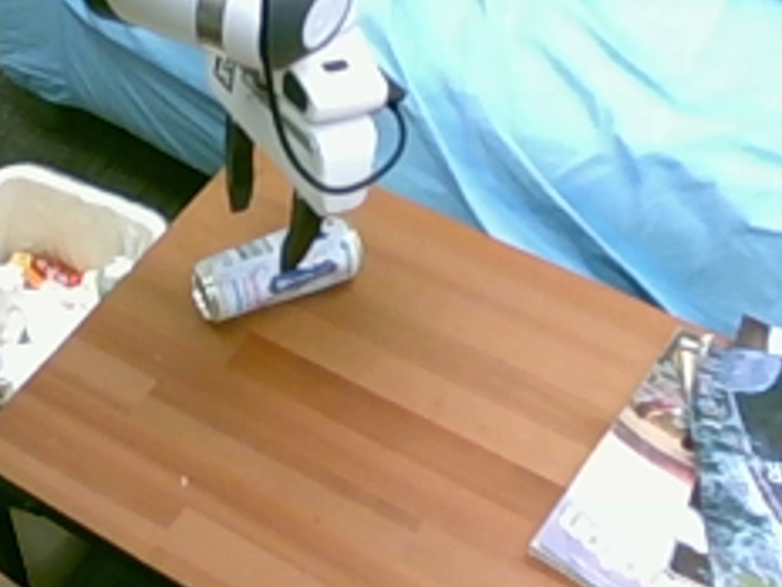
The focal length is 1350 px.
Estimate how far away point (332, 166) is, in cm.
96.9
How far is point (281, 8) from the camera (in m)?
0.85
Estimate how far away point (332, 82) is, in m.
0.95
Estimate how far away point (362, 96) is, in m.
0.96
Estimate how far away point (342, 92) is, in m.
0.95
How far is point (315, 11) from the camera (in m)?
0.87
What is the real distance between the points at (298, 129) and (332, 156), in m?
0.05
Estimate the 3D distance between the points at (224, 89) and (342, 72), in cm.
15.9
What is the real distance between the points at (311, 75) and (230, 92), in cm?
14.4
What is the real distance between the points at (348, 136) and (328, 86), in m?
0.04
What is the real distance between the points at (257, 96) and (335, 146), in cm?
10.9
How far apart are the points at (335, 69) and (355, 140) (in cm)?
5.3
